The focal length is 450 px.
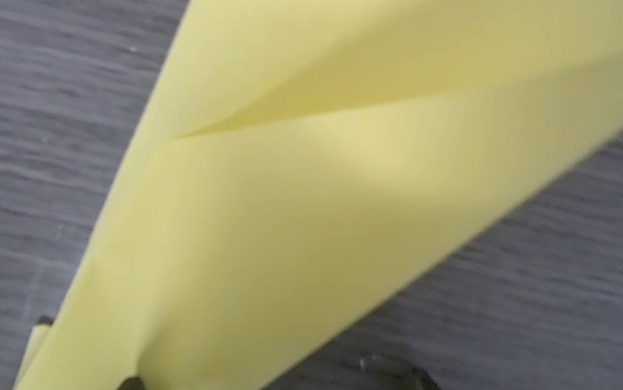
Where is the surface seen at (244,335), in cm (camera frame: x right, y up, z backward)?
(-1.4, -2.6, -9.7)

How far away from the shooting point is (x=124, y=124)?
84 millimetres

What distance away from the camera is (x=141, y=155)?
0.09 meters

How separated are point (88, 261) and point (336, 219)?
5.0cm

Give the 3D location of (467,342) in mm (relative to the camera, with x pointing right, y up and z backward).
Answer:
(32, -28, -100)

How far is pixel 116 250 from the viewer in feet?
0.30

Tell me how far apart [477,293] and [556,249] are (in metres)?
0.02

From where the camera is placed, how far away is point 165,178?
0.285ft

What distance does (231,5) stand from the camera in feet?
0.26

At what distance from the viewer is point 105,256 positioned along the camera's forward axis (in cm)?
9.1

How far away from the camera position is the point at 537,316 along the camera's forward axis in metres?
0.10

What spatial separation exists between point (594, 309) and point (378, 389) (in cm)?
4.7

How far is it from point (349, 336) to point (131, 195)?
5.2cm

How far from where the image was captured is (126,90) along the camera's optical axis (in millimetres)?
82

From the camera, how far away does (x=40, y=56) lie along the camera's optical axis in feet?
0.26

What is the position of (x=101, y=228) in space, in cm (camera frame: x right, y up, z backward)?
(-4.2, -0.6, -8.9)

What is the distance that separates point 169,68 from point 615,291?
0.320ft

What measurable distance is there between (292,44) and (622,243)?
75 mm
